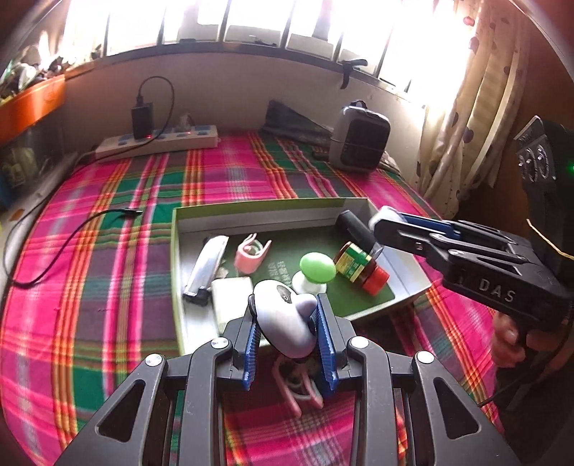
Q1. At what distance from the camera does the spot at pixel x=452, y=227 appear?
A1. That's 14.1 centimeters.

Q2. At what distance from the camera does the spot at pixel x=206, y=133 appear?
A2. That's 37.7 centimeters.

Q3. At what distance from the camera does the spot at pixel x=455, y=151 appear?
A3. That's 45.3 centimeters.

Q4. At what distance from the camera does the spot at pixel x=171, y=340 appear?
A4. That's 14.2 centimeters.

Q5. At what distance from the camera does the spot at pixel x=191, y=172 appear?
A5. That's 30.8 centimeters.

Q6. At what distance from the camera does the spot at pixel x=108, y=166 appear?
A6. That's 29.4 centimeters.

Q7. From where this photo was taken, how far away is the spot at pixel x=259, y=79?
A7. The camera is 41.1 centimeters from the spot at pixel x=259, y=79.

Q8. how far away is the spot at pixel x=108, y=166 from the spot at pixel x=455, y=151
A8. They're about 81.0 centimeters apart.

